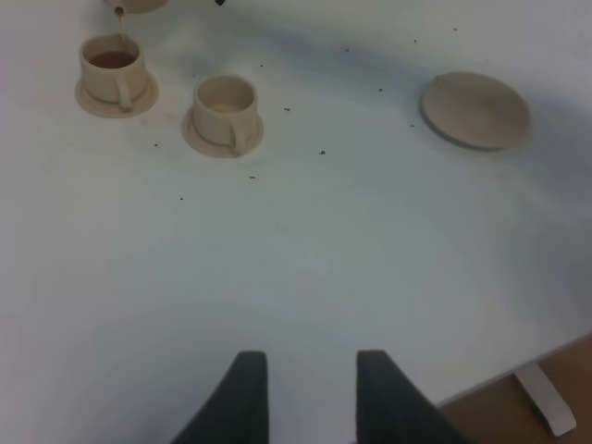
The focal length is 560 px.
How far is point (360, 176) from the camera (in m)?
0.476
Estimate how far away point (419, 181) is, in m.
0.480
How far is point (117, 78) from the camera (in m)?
0.466
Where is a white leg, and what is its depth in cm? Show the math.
Pixel: (543, 393)
Endpoints: (537, 404), (557, 391)
Apparent span = √((557 - 537)² + (404 - 391)²) = 24 px
Real span ≈ 2.0 cm
Depth = focal length × real span / apparent span = 560 × 2.0 / 24 = 46.7 cm
